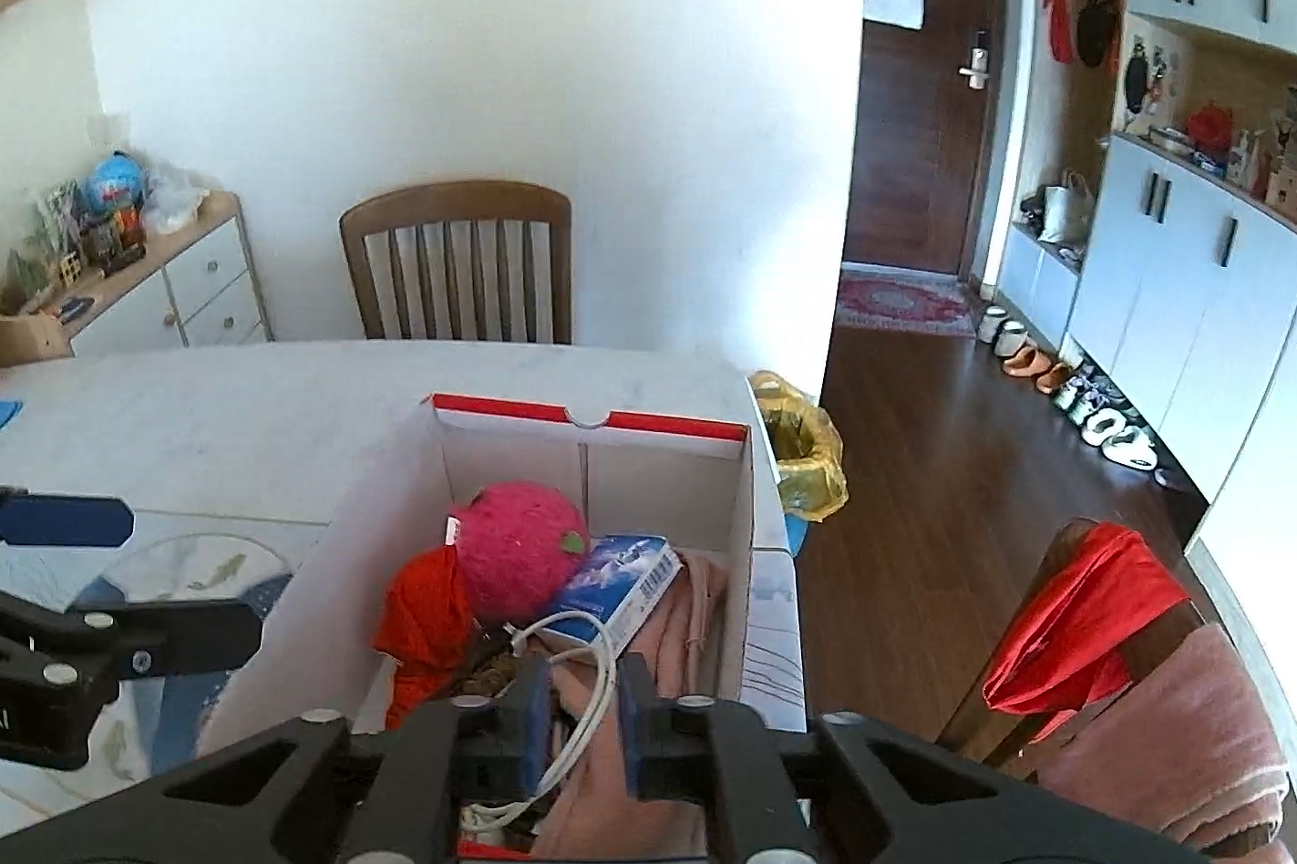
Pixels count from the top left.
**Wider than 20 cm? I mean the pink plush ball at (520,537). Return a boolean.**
false

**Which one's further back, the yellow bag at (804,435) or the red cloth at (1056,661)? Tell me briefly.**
Probably the yellow bag.

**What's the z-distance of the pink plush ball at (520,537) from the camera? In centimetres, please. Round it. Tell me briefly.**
37 cm or so.

